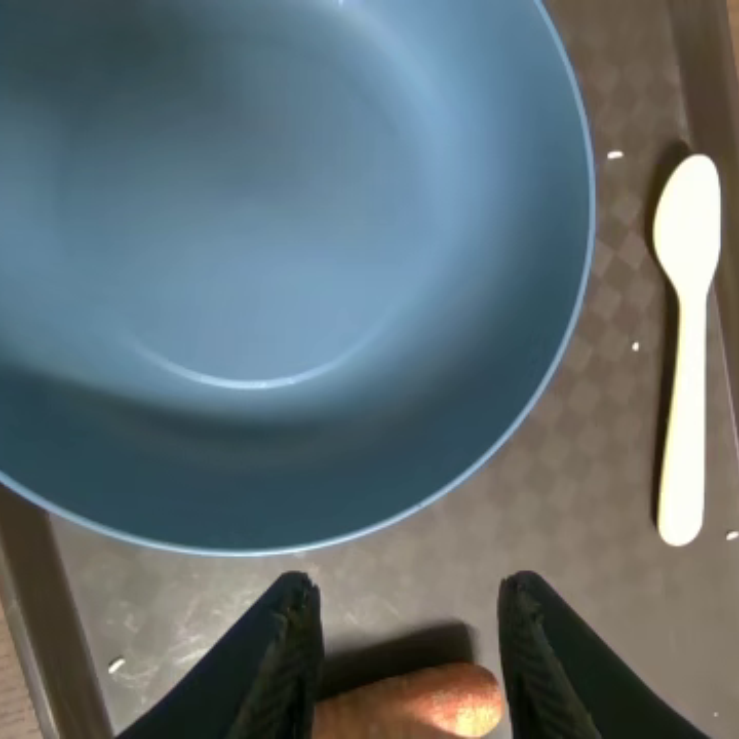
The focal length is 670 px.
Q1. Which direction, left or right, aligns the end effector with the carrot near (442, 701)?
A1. Right, I think.

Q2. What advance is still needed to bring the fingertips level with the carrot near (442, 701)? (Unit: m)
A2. The carrot near (442, 701) is 0.087m ahead.

